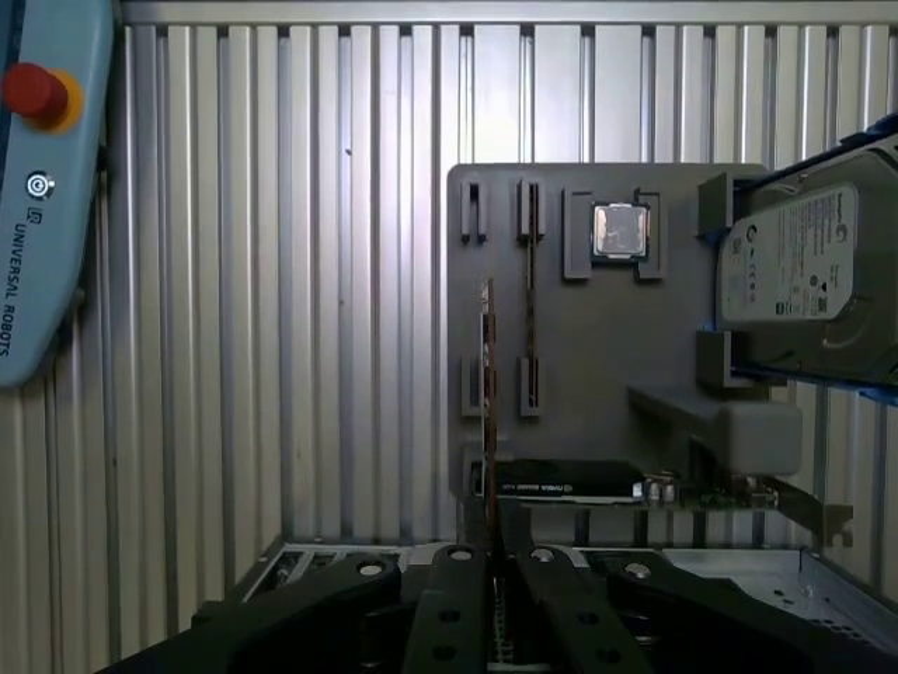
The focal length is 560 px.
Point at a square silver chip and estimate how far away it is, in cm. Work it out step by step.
Position in the image: (619, 223)
Edges: (592, 232), (648, 232)
Size in the image = 648 - 592 = 56 px
Actual size ≈ 3.5 cm
Distance = focal length * actual size / size in the image = 560 * 3.5 / 56 = 35.0 cm
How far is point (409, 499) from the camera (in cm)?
36.7
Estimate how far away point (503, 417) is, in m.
0.357
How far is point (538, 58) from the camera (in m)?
0.356
